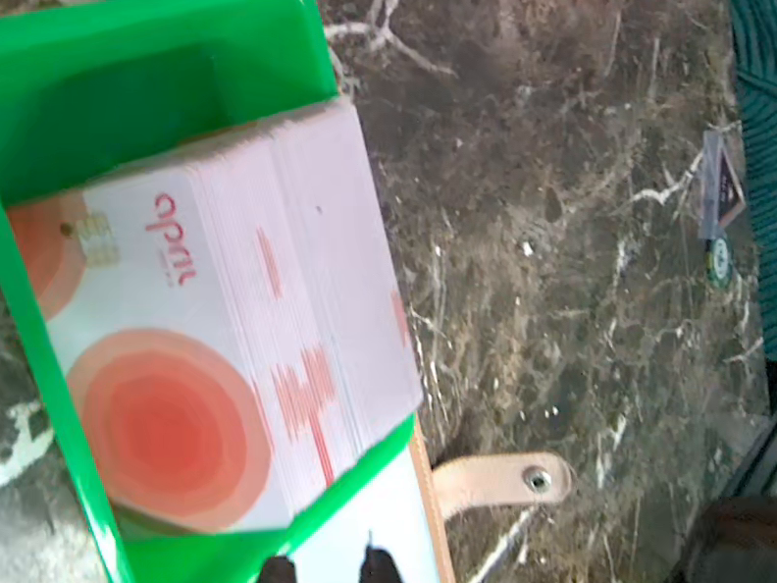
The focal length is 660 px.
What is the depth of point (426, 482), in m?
0.254
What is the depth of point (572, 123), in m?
0.339
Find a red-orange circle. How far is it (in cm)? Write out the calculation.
Pixel: (168, 407)
Edge pixels: (141, 329), (210, 530)
Apparent size = sqrt((210 - 141)^2 + (530 - 329)^2) = 213 px
Real size: about 5.1 cm
Distance = focal length * real size / apparent size = 660 * 5.1 / 213 = 15.8 cm
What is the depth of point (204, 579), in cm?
15.4
